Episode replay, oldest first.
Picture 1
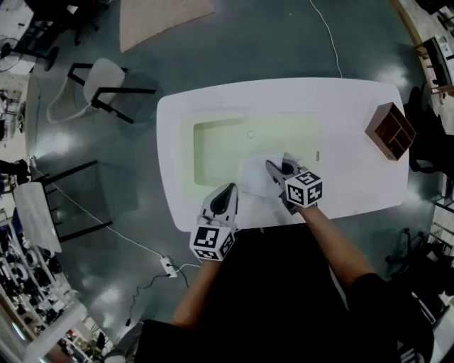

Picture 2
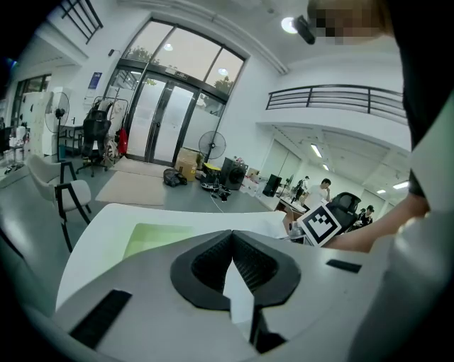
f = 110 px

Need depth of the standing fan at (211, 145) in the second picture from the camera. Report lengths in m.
around 2.86 m
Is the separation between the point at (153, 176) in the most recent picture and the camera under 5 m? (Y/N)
Y
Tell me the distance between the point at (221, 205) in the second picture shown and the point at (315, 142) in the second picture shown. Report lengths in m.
around 3.90 m
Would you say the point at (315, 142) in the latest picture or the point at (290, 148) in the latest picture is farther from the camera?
the point at (290, 148) in the latest picture
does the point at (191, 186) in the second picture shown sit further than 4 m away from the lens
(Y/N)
N
